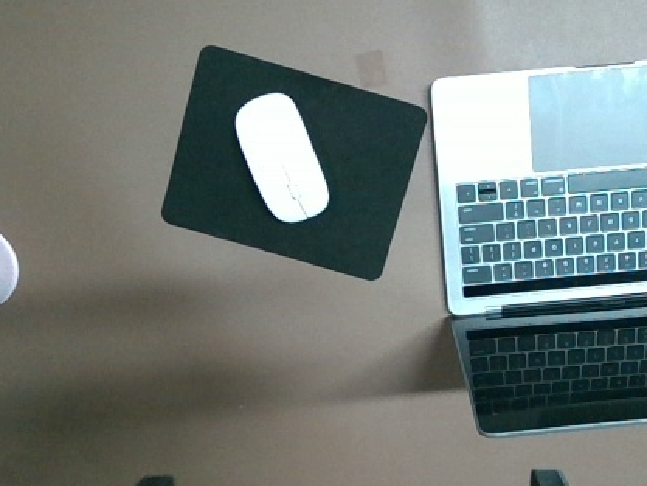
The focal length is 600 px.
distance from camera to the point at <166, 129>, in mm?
Looks like 557 millimeters.
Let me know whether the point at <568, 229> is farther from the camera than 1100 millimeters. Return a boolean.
False
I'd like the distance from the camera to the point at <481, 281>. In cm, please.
Looks like 53.6 centimeters.
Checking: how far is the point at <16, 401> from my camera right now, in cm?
Approximately 60.9 centimeters.
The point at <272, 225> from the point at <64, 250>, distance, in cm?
About 19.4 centimeters apart.
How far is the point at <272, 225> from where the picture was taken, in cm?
55.7 centimeters, roughly.
